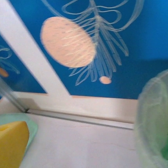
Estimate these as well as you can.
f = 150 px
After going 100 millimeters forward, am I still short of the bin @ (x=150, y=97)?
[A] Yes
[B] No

[A]

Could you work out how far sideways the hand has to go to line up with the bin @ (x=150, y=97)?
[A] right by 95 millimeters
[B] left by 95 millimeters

[A]

